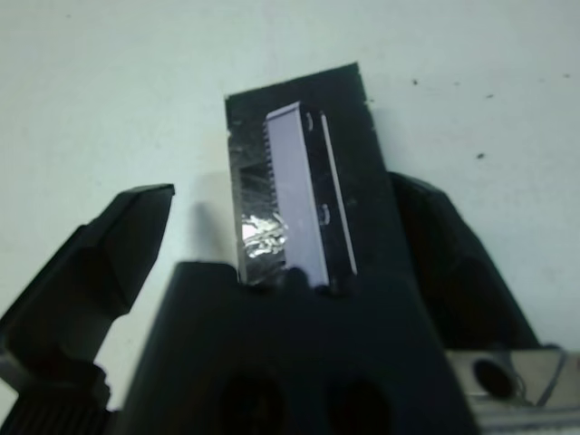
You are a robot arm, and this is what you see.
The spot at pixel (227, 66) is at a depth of 12.8cm.
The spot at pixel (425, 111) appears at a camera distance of 10.7cm.
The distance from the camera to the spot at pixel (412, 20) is 11.7cm.
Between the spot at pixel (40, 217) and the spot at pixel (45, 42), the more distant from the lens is the spot at pixel (45, 42).
